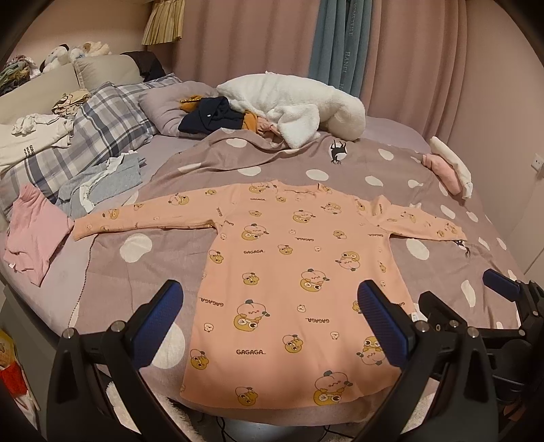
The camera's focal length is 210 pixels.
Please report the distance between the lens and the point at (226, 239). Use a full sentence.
Relative to the camera, the point at (226, 239) sits at a depth of 33.6 cm.
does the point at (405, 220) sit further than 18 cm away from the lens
yes
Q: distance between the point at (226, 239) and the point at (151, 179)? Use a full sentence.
The segment joining the point at (226, 239) and the point at (151, 179) has a length of 30.5 cm.
